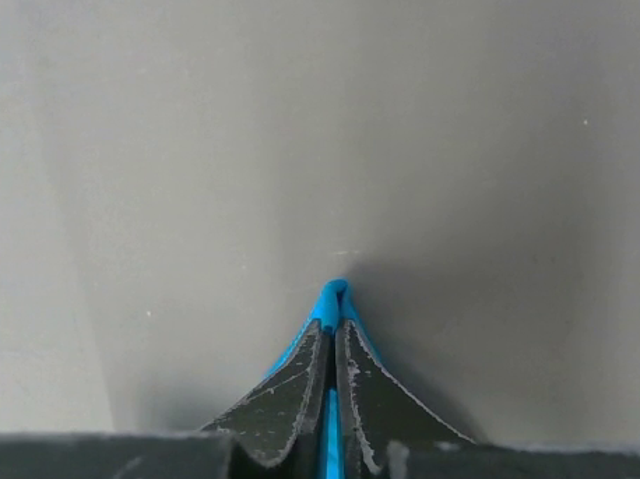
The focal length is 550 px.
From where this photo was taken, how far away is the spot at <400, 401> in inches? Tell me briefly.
Its depth is about 3.5 inches.
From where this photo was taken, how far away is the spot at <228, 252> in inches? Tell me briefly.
Its depth is about 6.7 inches.
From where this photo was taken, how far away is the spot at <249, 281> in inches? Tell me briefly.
Its depth is about 6.6 inches.
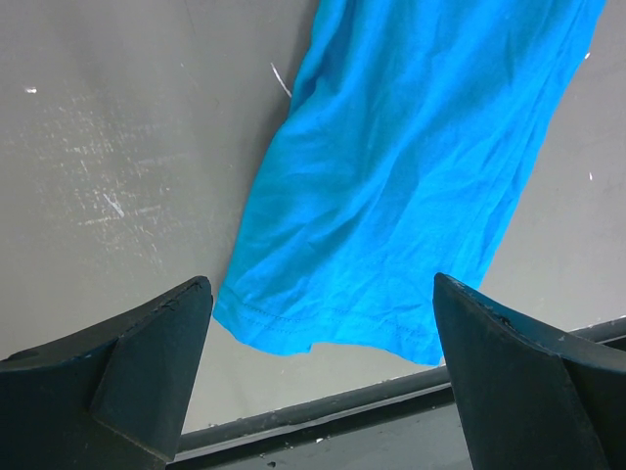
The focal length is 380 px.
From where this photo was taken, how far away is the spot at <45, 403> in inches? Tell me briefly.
Its depth is about 2.4 inches.
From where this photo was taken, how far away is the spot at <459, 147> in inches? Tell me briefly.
Its depth is about 7.7 inches.
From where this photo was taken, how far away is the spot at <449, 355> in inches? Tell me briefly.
Its depth is about 5.1 inches.
